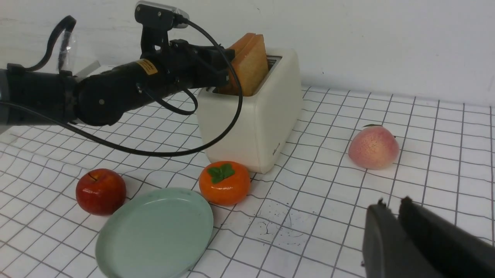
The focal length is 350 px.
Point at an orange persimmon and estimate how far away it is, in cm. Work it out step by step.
Location: (224, 176)
Edge pixels: (198, 183), (250, 183)
Span in pixels = 250 − 198 = 52 px
Actual span ≈ 8.6 cm
Distance from the camera = focal length × actual span ÷ span in pixels = 350 × 8.6 ÷ 52 = 57.9 cm
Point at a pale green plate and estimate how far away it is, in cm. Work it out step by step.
Location: (155, 234)
Edge pixels: (100, 232), (211, 232)
Span in pixels = 211 − 100 = 111 px
Actual span ≈ 18.5 cm
Distance from the camera = focal length × actual span ÷ span in pixels = 350 × 18.5 ÷ 111 = 58.3 cm
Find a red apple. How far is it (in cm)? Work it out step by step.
Location: (100, 188)
Edge pixels: (101, 168), (101, 215)
Span in pixels = 215 − 168 = 47 px
Actual span ≈ 7.9 cm
Distance from the camera = focal length × actual span ÷ span in pixels = 350 × 7.9 ÷ 47 = 58.8 cm
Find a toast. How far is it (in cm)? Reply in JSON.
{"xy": [250, 62], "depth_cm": 56.1}
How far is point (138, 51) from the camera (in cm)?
109.0
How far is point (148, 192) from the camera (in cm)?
63.2
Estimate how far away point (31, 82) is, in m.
0.367
